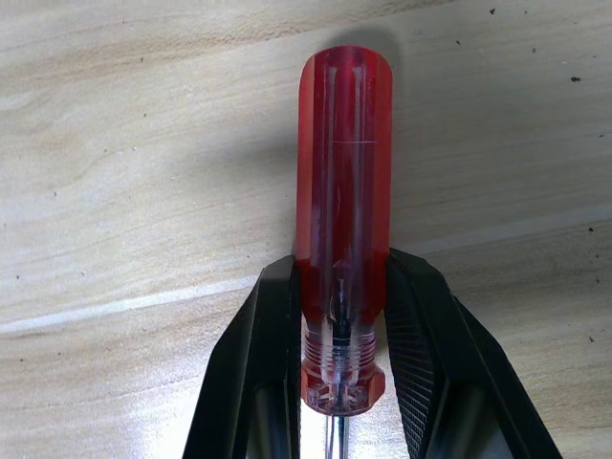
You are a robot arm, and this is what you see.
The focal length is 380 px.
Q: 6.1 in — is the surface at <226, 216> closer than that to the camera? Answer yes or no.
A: Yes
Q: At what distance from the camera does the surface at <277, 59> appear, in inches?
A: 4.2 in
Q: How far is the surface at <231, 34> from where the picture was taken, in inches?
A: 4.2 in
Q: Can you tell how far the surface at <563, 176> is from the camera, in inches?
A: 4.0 in
